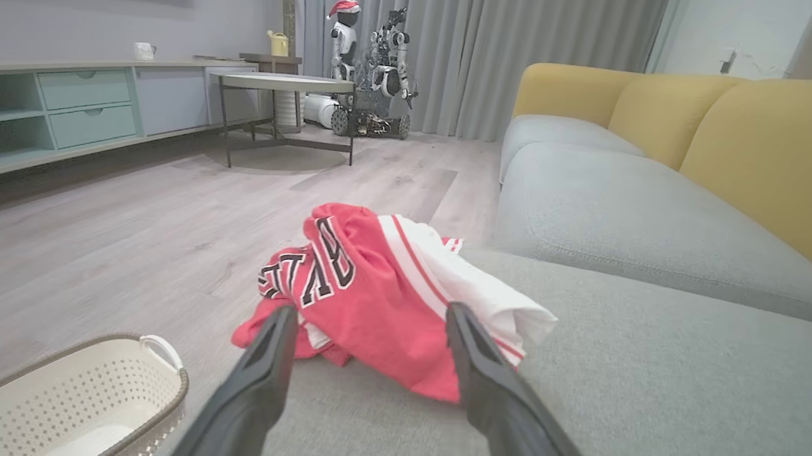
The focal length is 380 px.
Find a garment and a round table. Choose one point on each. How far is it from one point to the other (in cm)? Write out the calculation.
Garment: at (375, 296), depth ≈ 26.5 cm
Round table: at (284, 87), depth ≈ 187.1 cm
Difference across the image ≈ 108.6 cm
Depth difference = 187.1 - 26.5 = 160.6 cm
Total distance = sqrt(difference across the image^2 + depth difference^2) = sqrt(108.6^2 + 160.6^2) = 193.9 cm
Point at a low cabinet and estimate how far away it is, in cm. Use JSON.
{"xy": [31, 122], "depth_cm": 147.0}
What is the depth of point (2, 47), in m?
1.476
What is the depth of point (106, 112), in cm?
166.7
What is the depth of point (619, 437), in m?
0.252
